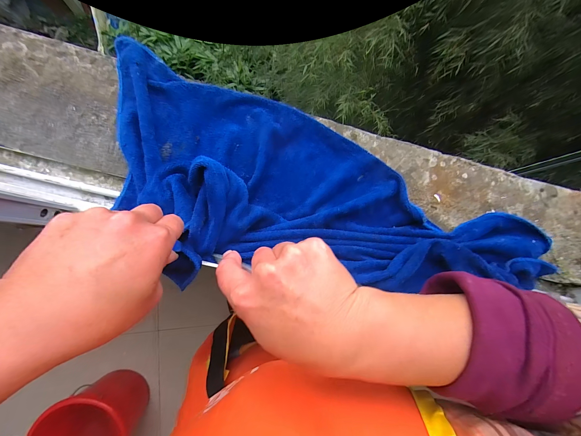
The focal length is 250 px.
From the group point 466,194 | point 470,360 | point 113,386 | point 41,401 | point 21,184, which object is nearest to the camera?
point 470,360

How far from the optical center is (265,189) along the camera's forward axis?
0.923ft

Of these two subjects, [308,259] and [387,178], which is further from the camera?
[387,178]

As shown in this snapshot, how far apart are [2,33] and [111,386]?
3.621 feet

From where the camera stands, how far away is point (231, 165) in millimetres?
277

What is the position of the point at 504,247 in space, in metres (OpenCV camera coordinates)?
(0.248, 0.034, 0.292)

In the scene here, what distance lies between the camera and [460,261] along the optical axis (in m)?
0.267

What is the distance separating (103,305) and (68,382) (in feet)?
4.618

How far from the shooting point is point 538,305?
166 mm

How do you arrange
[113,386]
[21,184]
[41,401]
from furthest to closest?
1. [41,401]
2. [113,386]
3. [21,184]

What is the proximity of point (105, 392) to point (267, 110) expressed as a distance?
45.44 inches

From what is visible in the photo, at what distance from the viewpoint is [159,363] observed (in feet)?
3.641

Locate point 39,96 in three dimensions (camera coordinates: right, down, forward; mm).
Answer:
(-263, -127, 263)

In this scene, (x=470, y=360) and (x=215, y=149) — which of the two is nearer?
(x=470, y=360)

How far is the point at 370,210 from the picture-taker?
0.974 ft

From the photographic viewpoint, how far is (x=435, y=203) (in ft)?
1.024

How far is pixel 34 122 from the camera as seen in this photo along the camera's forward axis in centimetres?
26.0

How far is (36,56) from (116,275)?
290mm

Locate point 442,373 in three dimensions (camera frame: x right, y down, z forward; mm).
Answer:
(91, 93, 150)

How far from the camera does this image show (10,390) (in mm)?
116

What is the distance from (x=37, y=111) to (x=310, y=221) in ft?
1.006

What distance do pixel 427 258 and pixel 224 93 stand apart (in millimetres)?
288

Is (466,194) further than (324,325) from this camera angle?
Yes
